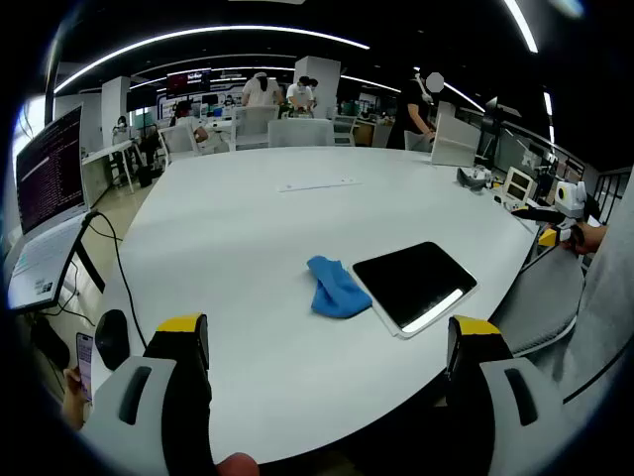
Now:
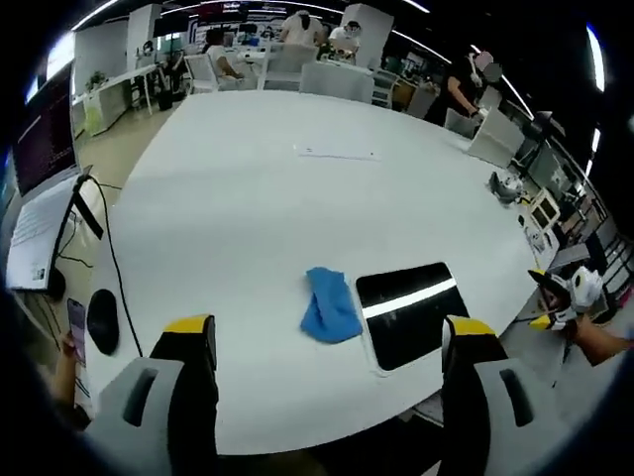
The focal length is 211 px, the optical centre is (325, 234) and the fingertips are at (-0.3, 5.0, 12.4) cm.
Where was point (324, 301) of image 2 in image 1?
[330, 283]
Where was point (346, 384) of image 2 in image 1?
[371, 352]
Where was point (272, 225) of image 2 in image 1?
[268, 240]
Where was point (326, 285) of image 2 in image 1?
[328, 270]
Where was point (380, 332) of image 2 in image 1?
[390, 302]
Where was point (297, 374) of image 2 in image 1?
[318, 351]
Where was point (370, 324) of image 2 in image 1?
[378, 297]
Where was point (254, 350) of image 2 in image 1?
[269, 337]
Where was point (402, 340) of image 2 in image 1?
[414, 305]
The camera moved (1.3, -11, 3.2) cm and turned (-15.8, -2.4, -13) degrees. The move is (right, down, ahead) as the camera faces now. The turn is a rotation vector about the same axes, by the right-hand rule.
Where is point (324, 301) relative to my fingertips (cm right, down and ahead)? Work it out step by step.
Match in image 1: (330, 283)
Lens distortion: small
Without the rotation = (330, 283) rotated by (15.8, 2.4, 13) degrees = (334, 225)
Disparity in y = 225 − 301 = -76 px
Pixels from centre = 225 − 234 = -9 px
Depth = (focal length × move down − pixels from centre × move ahead) ÷ disparity = (211 × (-11) − (-9) × 3.2) ÷ (-76) = (-2321 − (-28.8)) ÷ (-76) = -2292.2 ÷ (-76) = 30.2 cm
Right of the camera ≈ -0.1 cm
Down from the camera ≈ 9.9 cm
From the fingertips = (right, down, depth) − fingertips = (-0.1, 9.9, 30.2) − (-0.3, 5.0, 12.4) = (0.2, 4.9, 17.8) cm
If I closed now, would that point be between the fingertips? no
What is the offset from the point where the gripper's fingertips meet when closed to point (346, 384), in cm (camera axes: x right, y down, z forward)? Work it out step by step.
Match in image 1: (371, 352)
Lens distortion: too large to triangulate
Depth by eye ≈ 23.3 cm
Right of the camera ≈ 2.8 cm
Down from the camera ≈ 20.4 cm
From the fingertips = (right, down, depth) − fingertips = (2.8, 20.4, 23.3) − (-0.3, 5.0, 12.4) = (3.1, 15.4, 10.9) cm
If I closed now, would that point be between the fingertips? no
